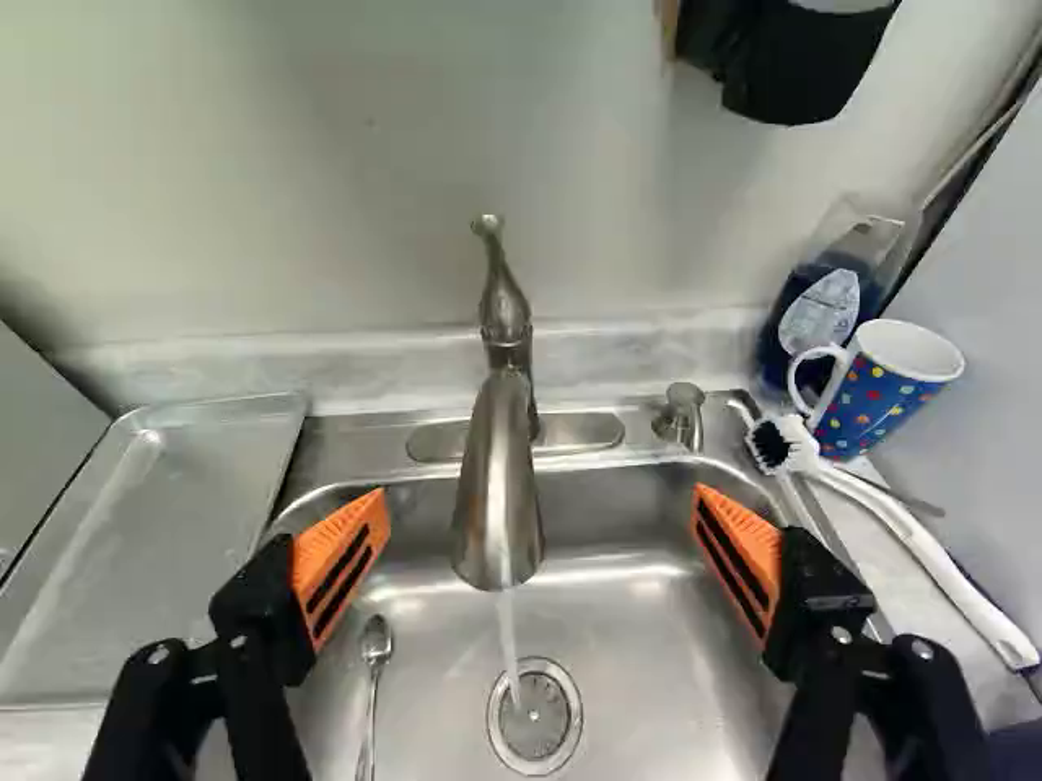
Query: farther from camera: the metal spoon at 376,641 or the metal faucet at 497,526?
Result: metal spoon
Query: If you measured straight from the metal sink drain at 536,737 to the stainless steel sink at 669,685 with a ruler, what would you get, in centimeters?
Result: 16.8
